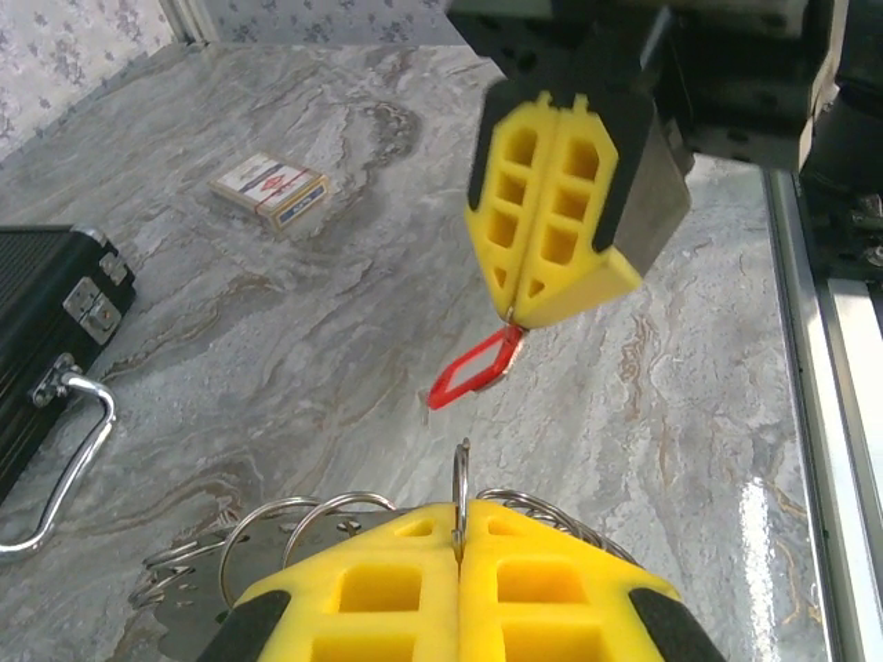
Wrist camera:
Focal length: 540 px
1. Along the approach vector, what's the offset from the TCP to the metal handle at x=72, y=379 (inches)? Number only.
8.0
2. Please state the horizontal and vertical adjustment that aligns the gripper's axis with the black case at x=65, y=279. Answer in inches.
9.4 left, then 1.6 down
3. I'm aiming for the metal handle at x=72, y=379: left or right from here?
left
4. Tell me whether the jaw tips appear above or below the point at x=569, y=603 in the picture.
above
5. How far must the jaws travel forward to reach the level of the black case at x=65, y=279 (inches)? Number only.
9.4
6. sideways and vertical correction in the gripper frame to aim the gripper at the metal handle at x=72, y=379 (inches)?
8.9 left, then 3.6 down
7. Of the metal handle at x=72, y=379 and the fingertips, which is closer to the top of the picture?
the metal handle at x=72, y=379
